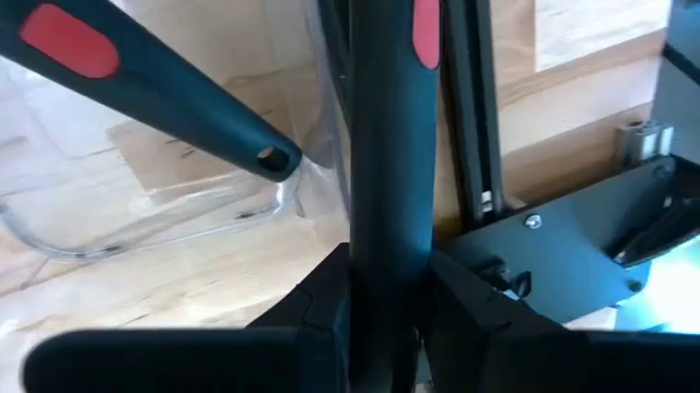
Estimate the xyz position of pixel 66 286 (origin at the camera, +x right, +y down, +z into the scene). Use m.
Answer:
(-0.160, 0.049, 0.199)

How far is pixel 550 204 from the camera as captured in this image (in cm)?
22.0

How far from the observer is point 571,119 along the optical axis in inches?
8.48

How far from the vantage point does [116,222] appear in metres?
0.187

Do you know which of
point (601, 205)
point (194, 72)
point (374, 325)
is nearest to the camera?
point (374, 325)

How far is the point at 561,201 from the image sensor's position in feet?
0.725

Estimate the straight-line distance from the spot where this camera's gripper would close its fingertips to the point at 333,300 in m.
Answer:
0.043

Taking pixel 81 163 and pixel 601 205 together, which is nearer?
pixel 81 163

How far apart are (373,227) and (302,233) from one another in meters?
0.141

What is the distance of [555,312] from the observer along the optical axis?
0.263 meters

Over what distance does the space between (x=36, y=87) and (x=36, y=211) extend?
0.063 m

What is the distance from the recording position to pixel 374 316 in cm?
7.9

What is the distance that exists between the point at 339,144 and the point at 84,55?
0.399 ft

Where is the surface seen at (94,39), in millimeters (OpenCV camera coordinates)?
(-62, -39, 86)

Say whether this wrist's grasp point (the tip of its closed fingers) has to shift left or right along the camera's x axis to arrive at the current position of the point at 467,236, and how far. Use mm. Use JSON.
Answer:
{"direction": "right", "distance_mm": 60}

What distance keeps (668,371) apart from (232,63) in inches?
6.80

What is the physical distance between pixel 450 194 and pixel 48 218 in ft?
0.712

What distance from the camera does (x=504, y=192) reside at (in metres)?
0.231

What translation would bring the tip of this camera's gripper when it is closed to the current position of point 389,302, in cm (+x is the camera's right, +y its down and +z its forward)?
(-0.2, 0.5, -3.0)

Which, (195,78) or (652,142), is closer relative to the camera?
(195,78)

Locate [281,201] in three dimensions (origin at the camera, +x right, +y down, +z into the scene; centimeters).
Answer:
(-3.9, 0.1, 20.2)

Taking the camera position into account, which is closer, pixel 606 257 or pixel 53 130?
pixel 53 130

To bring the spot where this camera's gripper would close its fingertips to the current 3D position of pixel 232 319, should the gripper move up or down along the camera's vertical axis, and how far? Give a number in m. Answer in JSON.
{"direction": "down", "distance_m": 0.061}

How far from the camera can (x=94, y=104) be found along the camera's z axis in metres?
0.159

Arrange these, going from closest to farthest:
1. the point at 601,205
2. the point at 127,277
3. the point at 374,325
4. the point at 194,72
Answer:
the point at 374,325 → the point at 194,72 → the point at 127,277 → the point at 601,205

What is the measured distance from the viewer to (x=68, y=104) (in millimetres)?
157

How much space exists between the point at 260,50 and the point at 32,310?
0.643 ft
